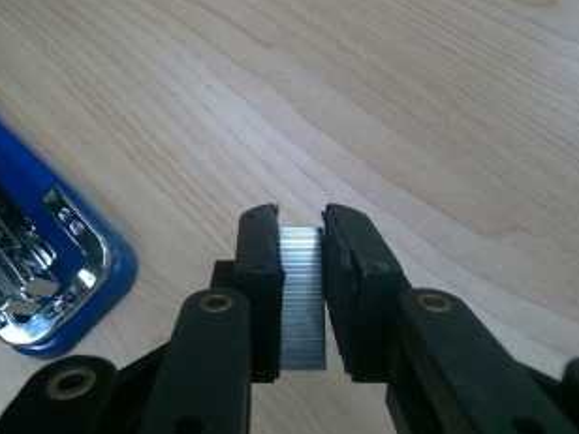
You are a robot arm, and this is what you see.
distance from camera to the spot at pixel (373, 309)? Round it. The depth is 3 inches.
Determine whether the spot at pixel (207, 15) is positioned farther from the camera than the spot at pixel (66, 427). Yes.
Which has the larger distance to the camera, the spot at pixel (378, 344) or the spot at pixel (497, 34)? The spot at pixel (497, 34) sits farther back.
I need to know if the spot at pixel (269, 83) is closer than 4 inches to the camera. No.
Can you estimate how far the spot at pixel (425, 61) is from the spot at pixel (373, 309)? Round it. Around 6 inches, point to point.
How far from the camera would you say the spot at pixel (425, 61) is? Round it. 7 inches from the camera.
